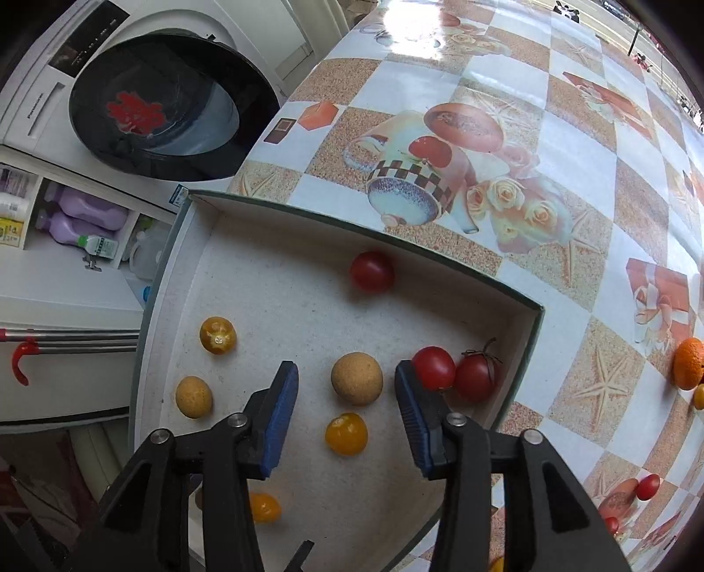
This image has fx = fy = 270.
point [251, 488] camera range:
14.8 cm
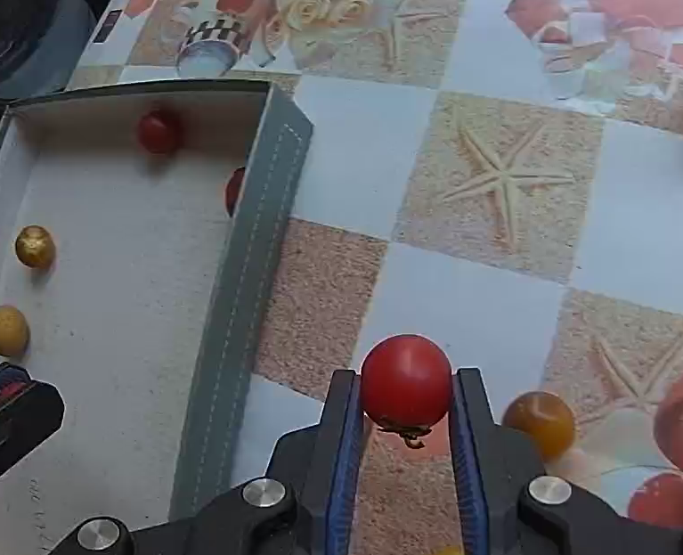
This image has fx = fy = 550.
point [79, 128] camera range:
28.7 cm
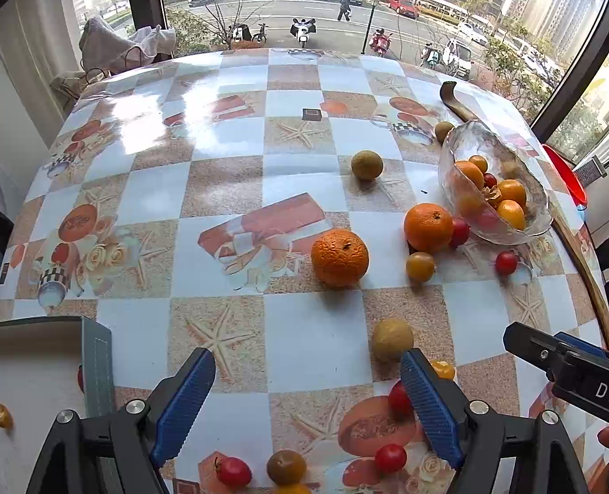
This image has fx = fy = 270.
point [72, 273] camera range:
17.0 cm
